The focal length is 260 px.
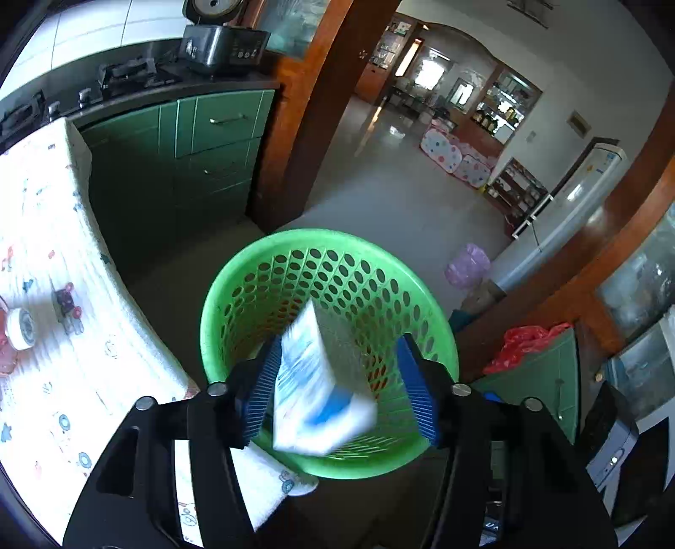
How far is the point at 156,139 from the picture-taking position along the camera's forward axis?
1.772 feet

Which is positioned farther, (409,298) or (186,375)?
(409,298)

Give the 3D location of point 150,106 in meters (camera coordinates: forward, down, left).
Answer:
(0.449, -0.446, 0.509)

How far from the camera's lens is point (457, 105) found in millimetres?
3579

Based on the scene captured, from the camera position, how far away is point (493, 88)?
296.2cm

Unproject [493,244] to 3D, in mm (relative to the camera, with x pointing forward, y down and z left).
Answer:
(2370, -292, -1603)

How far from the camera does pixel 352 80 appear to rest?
2.794 feet

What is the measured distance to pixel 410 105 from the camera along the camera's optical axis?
4265mm

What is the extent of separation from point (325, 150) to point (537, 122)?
354.9 cm

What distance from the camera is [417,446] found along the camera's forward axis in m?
0.189

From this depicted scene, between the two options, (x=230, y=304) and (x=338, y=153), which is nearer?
(x=230, y=304)

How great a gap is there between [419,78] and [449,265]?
425.5 centimetres

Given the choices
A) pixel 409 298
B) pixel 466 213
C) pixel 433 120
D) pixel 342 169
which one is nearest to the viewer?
pixel 409 298

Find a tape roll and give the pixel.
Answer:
(21, 327)

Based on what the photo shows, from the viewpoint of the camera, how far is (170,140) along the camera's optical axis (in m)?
0.587

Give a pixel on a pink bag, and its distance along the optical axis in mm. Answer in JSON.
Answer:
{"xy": [468, 264], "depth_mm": 1548}

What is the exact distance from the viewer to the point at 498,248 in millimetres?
2380

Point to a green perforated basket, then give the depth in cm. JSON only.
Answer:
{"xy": [236, 292], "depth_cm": 24.8}

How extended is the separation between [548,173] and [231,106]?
4029 mm

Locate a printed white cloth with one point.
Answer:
[55, 237]

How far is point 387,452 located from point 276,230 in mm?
1245
